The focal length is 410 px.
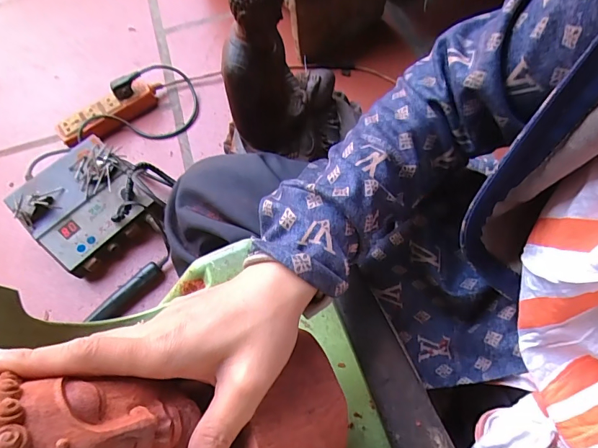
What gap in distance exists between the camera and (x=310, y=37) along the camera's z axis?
2.514ft

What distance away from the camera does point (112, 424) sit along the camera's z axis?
18.1 cm

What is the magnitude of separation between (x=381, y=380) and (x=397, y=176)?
0.150 m

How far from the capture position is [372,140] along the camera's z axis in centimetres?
28.9

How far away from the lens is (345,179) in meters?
0.268

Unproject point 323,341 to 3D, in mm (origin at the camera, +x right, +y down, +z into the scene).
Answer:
(21, 100, 347)

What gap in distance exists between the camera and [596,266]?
19.4 centimetres

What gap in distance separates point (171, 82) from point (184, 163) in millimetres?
184

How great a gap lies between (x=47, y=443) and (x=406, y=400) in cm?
22.3

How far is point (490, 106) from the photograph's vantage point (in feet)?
0.864

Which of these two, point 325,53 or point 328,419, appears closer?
point 328,419

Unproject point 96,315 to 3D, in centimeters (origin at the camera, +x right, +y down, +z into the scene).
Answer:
(-30.1, 13.5, 60.2)

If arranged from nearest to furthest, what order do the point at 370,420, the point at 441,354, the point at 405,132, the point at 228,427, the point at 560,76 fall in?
the point at 228,427 < the point at 560,76 < the point at 405,132 < the point at 370,420 < the point at 441,354

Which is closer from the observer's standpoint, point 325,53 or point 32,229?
point 32,229

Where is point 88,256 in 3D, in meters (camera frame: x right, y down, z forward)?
(-0.326, 0.051, 0.630)

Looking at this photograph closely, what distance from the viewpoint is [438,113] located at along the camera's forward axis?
29.2 cm

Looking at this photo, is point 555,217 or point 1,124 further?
point 1,124

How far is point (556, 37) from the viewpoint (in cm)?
22.5

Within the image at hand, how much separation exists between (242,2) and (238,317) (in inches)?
12.77

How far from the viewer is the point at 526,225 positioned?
0.998 ft

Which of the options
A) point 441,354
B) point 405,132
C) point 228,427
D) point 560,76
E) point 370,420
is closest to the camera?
point 228,427

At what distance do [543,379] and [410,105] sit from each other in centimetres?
20.6

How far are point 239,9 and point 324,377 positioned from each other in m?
0.353
